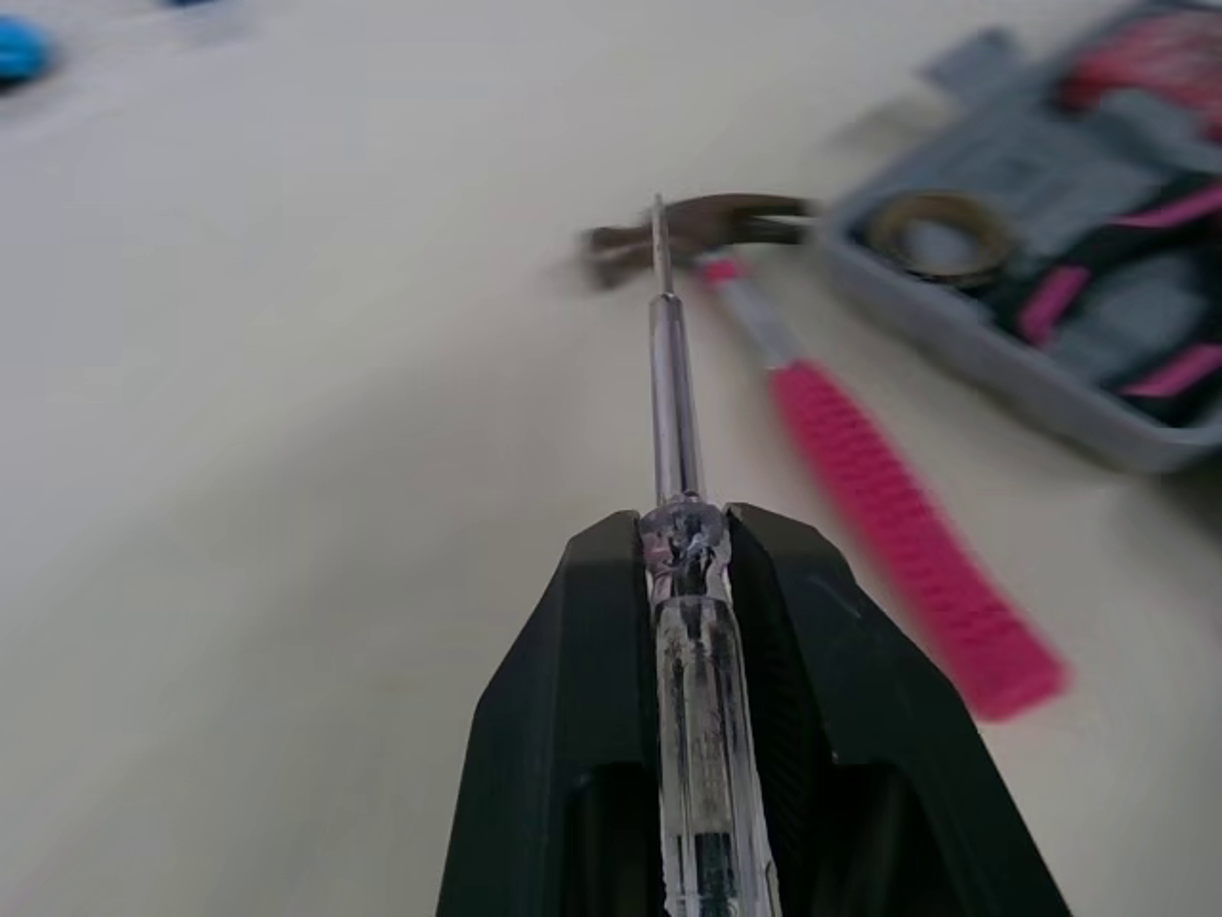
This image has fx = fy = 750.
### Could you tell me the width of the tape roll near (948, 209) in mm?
Roughly 40 millimetres.

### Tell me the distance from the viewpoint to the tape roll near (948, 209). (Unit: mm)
Roughly 217 millimetres.

